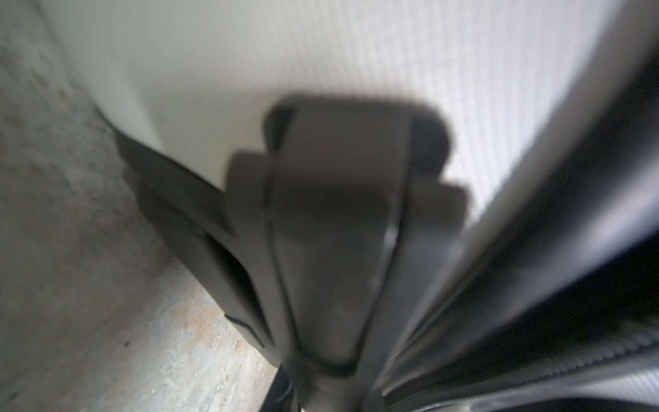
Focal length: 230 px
Operator: If I'm looking through this camera, how far away is the surface at x=143, y=234? A rough figure will do.
Robot: 76 millimetres
Operator: depth of the surface at x=135, y=277
A rough figure will do.
Robot: 76 millimetres
Operator: Give the depth of the surface at x=145, y=230 relative to the camera. A rough figure will do.
Robot: 77 millimetres
Operator: In this photo, does the surface at x=288, y=366 lie less than 37 millimetres from the point the shot was taken from?
Robot: no
Operator: From this vantage point, how far off is the surface at x=150, y=336? A rough figure will do.
Robot: 85 millimetres
Operator: Along the viewing direction, how far away is the surface at x=111, y=299? A rough figure will do.
Robot: 69 millimetres
Operator: Kindly provide the distance between the surface at x=288, y=366 and the surface at x=143, y=234. A rough figure will do.
Robot: 61 millimetres
